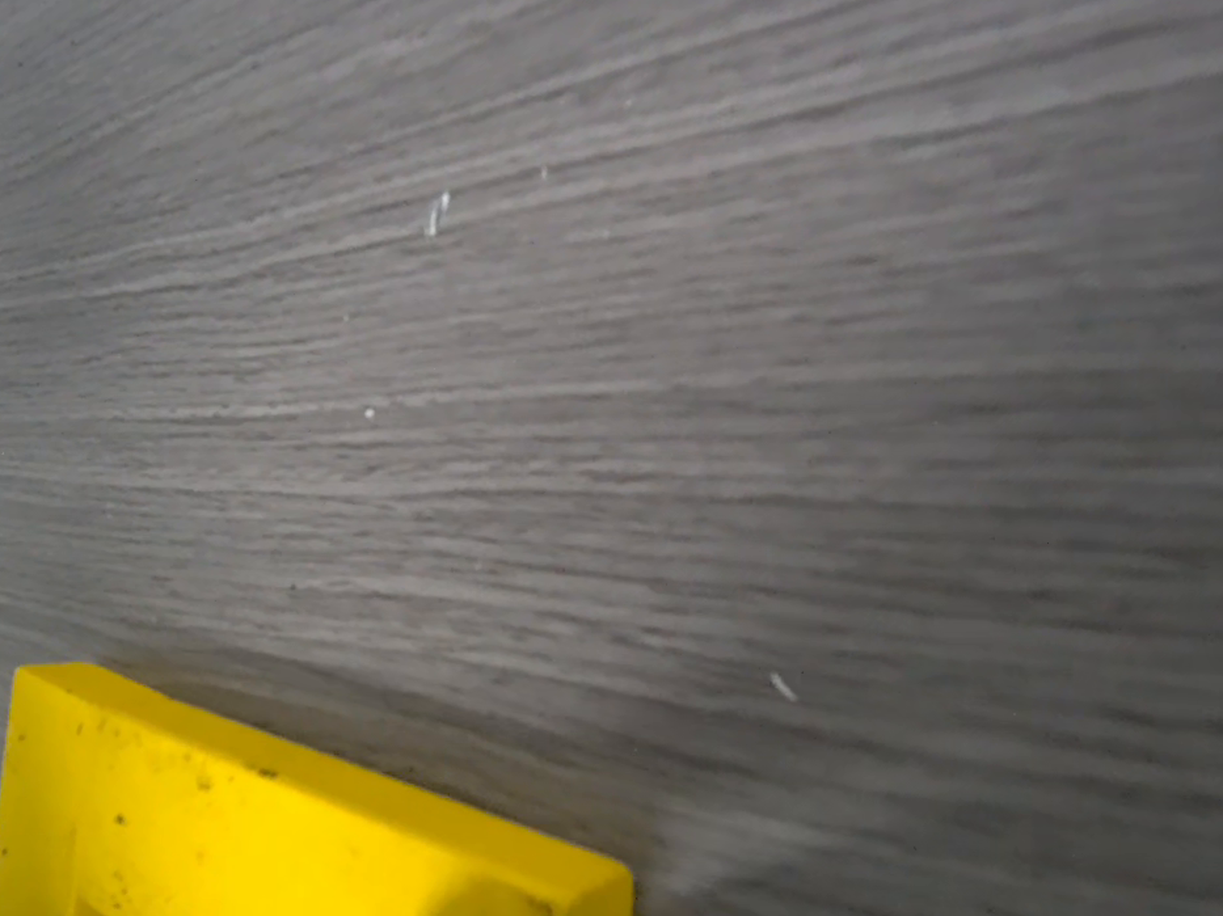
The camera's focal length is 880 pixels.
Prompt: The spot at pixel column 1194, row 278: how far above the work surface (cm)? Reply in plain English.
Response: It's 0.0 centimeters up.

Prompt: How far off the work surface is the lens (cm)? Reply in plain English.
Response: It's 9.0 centimeters up.

